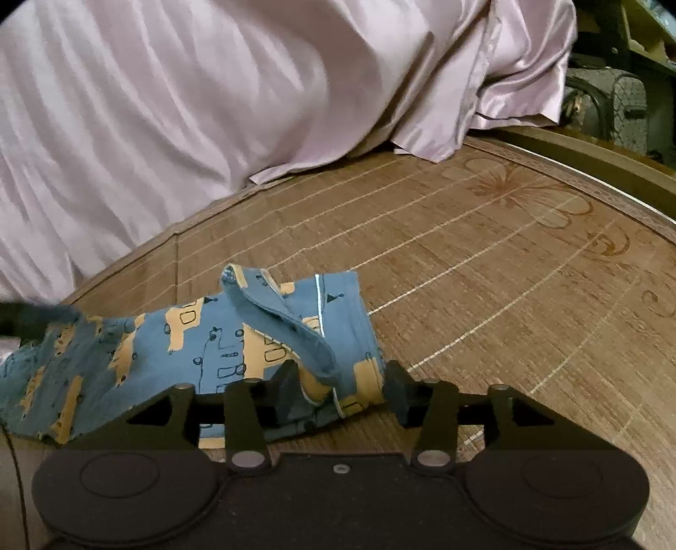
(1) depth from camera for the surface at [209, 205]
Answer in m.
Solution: I'd estimate 0.502 m.
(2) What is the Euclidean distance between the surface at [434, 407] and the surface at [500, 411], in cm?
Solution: The distance is about 1.8 cm.
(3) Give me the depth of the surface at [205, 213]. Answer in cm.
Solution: I'd say 47.8 cm.
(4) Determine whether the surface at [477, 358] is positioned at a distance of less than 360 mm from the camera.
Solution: Yep
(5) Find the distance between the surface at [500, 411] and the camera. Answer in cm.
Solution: About 6.9 cm from the camera.
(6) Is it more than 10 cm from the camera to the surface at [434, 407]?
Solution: Nope
